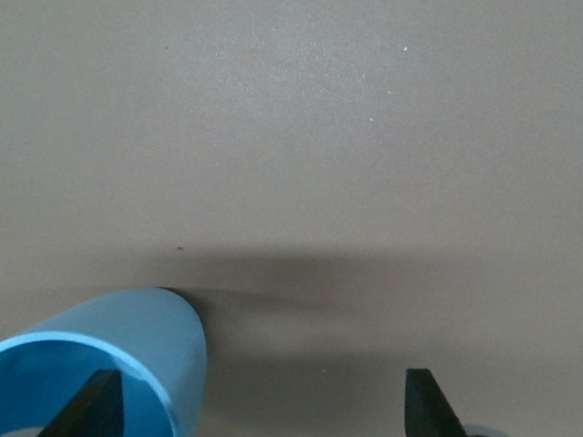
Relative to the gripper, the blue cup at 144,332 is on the left.
